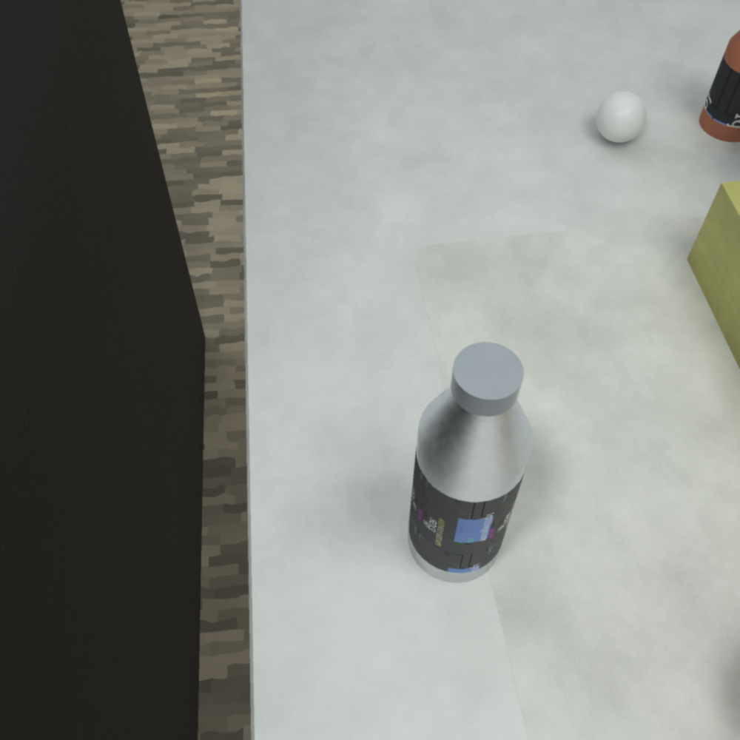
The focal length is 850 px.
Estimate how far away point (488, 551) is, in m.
0.459
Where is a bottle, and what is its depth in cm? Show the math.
Pixel: (469, 465)
Edge pixels: (416, 445), (522, 478)
Apparent size = √((522 − 416)² + (478 − 445)²) = 111 px
Actual size ≈ 5.1 cm
Distance = focal length × actual size / apparent size = 850 × 5.1 / 111 = 39.1 cm
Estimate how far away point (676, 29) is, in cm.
79.9
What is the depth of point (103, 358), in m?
0.741
